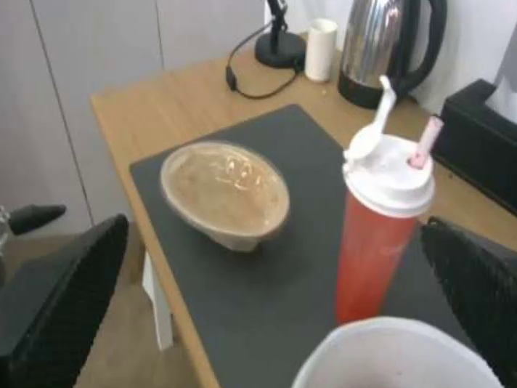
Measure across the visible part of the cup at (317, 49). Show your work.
Actual size ≈ 6.5 cm
Edges: (306, 48), (334, 51)
Apparent size = √((334 - 306)² + (51 - 48)²) = 28 px
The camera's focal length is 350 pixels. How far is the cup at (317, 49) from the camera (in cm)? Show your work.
Depth = focal length · actual size / apparent size = 350 · 6.5 / 28 = 81.2 cm
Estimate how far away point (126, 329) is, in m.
1.40
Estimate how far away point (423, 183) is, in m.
0.34
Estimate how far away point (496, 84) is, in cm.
68.9
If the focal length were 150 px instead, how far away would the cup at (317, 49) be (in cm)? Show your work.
Depth = focal length · actual size / apparent size = 150 · 6.5 / 28 = 34.8 cm
